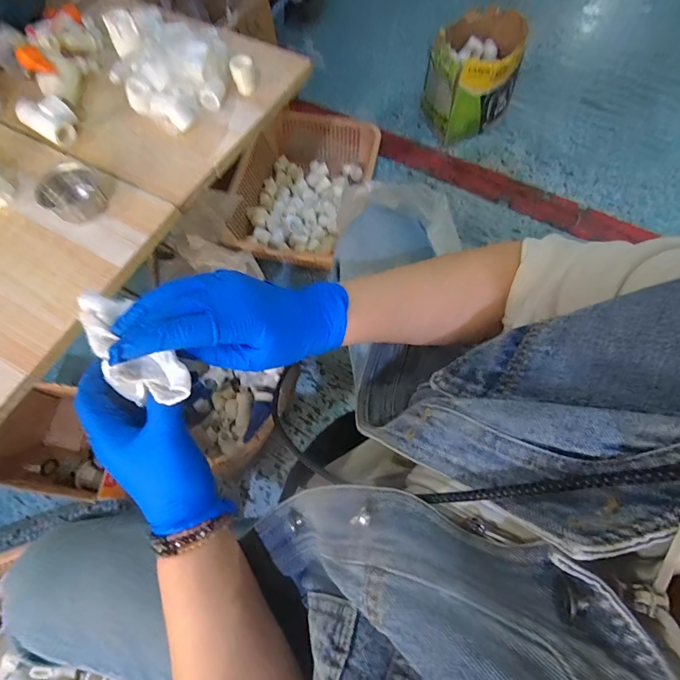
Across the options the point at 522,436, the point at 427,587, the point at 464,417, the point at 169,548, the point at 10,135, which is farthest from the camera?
the point at 10,135

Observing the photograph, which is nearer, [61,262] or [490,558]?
[490,558]

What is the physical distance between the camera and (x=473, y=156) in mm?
1172

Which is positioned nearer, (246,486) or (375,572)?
(375,572)

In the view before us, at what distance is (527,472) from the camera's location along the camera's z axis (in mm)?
184

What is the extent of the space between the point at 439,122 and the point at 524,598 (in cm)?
127.7

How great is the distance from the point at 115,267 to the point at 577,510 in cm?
52.6

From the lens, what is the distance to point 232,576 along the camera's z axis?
0.268 m

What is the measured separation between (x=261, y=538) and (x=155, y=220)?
429 mm

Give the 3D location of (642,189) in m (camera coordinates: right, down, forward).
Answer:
(0.832, -0.416, 1.092)

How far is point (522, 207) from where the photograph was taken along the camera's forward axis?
42.60 inches

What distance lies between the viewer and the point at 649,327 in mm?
182

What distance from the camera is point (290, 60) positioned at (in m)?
0.654

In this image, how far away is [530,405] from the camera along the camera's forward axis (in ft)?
0.633

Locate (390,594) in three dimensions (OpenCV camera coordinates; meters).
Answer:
(0.021, 0.108, 0.169)

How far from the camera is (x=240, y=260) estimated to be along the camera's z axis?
2.661 ft

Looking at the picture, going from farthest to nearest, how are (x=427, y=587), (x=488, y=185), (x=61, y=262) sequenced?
(x=488, y=185) > (x=61, y=262) > (x=427, y=587)

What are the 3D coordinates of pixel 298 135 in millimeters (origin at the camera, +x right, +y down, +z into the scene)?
(-122, -595, 1155)

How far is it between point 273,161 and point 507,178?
67.0 centimetres

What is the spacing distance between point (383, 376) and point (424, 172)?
0.949 meters

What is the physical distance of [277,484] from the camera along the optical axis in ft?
2.745

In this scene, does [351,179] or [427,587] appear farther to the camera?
[351,179]

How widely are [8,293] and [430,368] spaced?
1.626 feet
